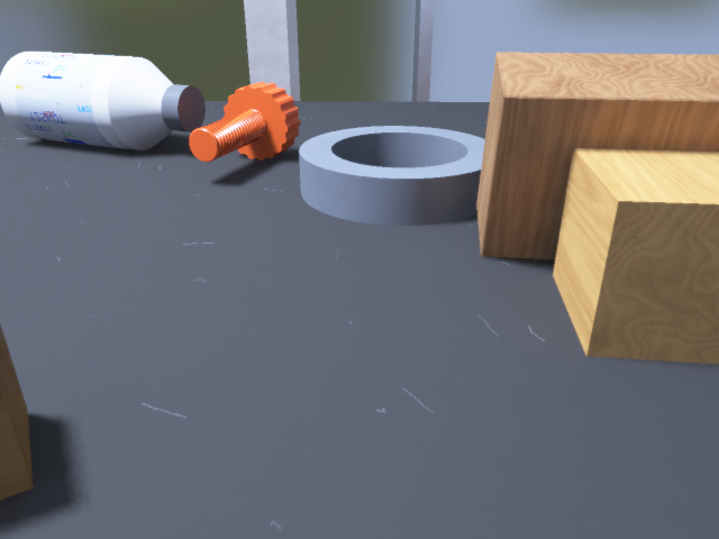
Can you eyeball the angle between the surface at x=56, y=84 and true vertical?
29 degrees
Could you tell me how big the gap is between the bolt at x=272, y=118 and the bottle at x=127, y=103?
2 centimeters
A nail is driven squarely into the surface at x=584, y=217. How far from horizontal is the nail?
0 degrees
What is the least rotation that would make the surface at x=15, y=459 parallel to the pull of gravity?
0 degrees
